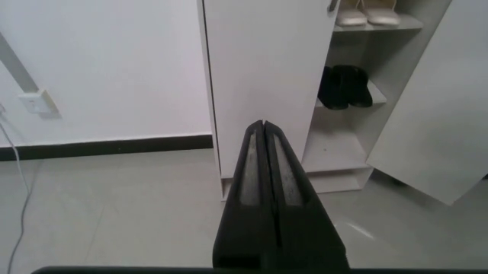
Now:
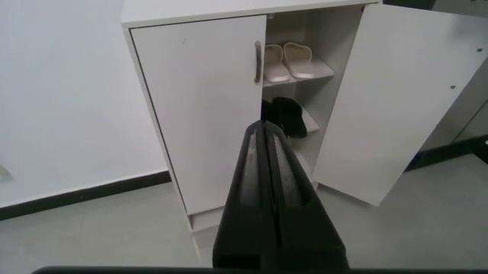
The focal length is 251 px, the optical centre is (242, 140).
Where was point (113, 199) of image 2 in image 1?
[147, 157]
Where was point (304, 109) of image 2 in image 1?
[370, 81]
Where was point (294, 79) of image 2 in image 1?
[371, 26]
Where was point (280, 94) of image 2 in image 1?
[342, 62]
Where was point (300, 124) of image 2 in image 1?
[365, 92]
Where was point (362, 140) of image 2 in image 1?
[447, 113]
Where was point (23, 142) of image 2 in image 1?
[73, 77]
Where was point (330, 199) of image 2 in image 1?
[383, 195]
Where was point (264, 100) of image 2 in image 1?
[324, 67]
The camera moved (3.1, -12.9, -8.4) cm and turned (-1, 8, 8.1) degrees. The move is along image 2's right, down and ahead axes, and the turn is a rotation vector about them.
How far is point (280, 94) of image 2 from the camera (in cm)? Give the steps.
Same point in image 1: (342, 62)
Lens distortion: small
Without the rotation = (342, 62) rotated by (1, -8, -8.1) degrees = (292, 50)
Disparity in y = 50 - 94 = -44 px
Pixels from centre = 50 - 140 = -90 px
Depth = (focal length × move down - pixels from centre × move ahead) / disparity = (251 × (-12.9) - (-90) × (-8.4)) / (-44) = (-3237.9 - 756) / (-44) = -3993.9 / (-44) = 90.8 cm
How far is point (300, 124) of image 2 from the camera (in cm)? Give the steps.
Same point in image 1: (365, 92)
Lens distortion: small
Without the rotation = (365, 92) rotated by (1, -8, -8.1) degrees = (317, 77)
Disparity in y = 77 - 124 = -47 px
Pixels from centre = 77 - 140 = -63 px
Depth = (focal length × move down - pixels from centre × move ahead) / disparity = (251 × (-12.9) - (-63) × (-8.4)) / (-47) = (-3237.9 - 529.2) / (-47) = -3767.1 / (-47) = 80.2 cm
